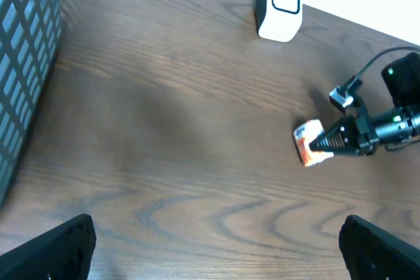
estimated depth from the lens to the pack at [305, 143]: 18.7 inches
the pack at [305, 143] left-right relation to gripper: right
